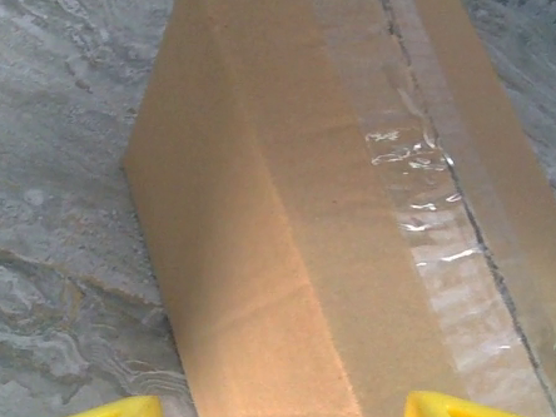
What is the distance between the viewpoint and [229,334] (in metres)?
0.208

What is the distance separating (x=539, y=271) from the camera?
18.6cm

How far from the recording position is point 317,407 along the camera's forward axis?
0.512 ft

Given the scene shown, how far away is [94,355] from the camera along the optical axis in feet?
0.865

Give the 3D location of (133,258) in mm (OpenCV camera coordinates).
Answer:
(-87, 30, 292)

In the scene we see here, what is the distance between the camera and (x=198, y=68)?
18.1cm

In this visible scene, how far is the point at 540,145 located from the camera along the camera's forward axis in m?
0.505

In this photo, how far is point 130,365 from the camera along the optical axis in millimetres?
270

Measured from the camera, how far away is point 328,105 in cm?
17.2

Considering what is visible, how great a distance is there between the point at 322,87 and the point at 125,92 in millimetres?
199

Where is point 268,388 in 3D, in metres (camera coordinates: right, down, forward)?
(-0.004, 0.069, 0.184)

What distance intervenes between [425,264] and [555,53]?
543 millimetres

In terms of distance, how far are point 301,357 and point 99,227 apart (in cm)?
17.8

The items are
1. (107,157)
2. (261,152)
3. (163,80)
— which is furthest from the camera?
(107,157)

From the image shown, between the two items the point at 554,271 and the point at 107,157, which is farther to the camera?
the point at 107,157

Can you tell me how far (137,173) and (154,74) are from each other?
76 millimetres

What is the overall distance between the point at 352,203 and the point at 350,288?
29 millimetres

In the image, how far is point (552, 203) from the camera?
0.683ft

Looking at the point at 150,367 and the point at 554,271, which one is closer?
the point at 554,271

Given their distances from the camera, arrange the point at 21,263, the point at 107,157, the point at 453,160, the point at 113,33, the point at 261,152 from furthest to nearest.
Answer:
1. the point at 113,33
2. the point at 107,157
3. the point at 21,263
4. the point at 453,160
5. the point at 261,152

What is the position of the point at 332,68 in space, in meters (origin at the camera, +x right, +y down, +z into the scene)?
(0.019, -0.050, 0.179)

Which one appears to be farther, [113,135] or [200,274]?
[113,135]

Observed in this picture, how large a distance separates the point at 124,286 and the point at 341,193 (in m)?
0.173
